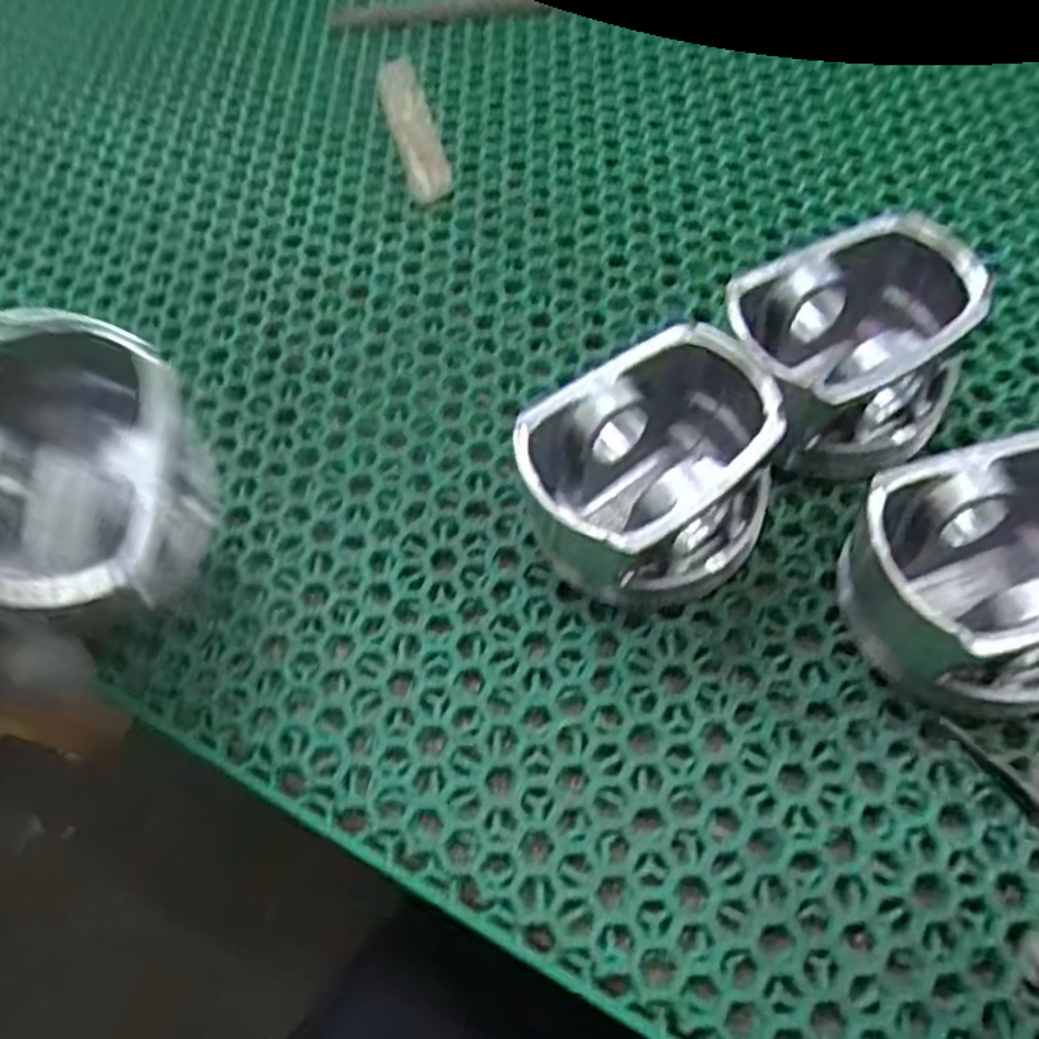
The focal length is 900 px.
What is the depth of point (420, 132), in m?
0.41
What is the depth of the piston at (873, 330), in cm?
29.6
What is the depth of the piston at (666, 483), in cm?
27.8
